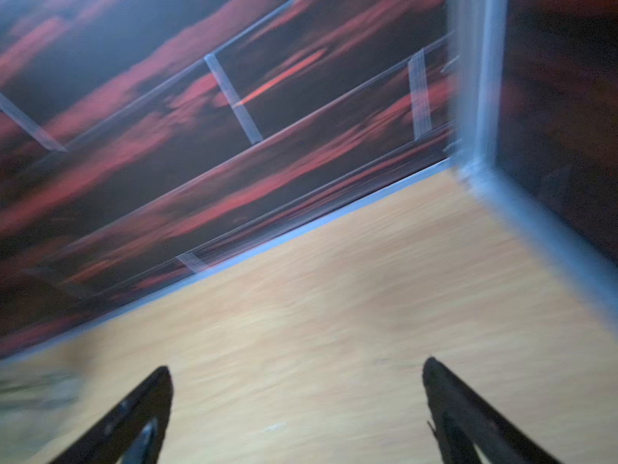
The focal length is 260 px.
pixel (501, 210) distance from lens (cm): 33
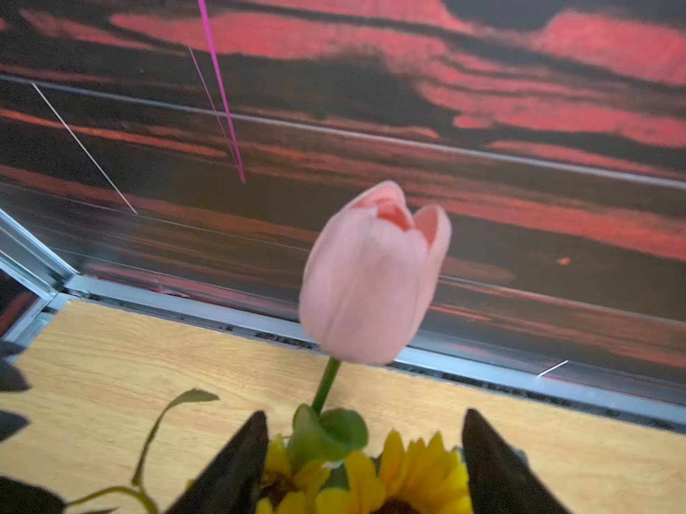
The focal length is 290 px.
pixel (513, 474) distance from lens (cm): 6
